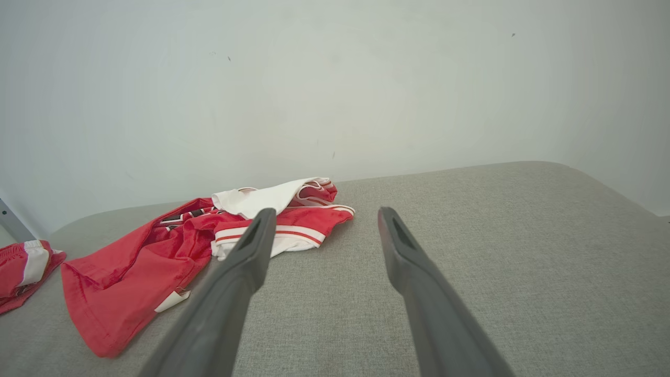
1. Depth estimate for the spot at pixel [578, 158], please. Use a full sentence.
The z-distance from the camera to the spot at pixel [578, 158] is 56.7 centimetres.
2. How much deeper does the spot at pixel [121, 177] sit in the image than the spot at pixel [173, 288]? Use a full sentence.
Relative to the camera, the spot at pixel [121, 177] is deeper than the spot at pixel [173, 288] by 43.8 centimetres.
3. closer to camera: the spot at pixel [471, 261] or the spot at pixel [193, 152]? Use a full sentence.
Looking at the spot at pixel [471, 261] and the spot at pixel [193, 152], the camera sits closer to the spot at pixel [471, 261].
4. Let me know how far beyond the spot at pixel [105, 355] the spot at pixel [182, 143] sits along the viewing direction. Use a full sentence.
The depth offset of the spot at pixel [182, 143] relative to the spot at pixel [105, 355] is 41.7 centimetres.
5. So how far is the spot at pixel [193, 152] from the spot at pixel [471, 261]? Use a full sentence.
Measured point to point, the spot at pixel [193, 152] and the spot at pixel [471, 261] are 64.2 centimetres apart.
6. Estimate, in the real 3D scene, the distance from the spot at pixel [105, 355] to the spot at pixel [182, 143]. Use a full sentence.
Going straight from the spot at pixel [105, 355] to the spot at pixel [182, 143] covers 52.0 centimetres.
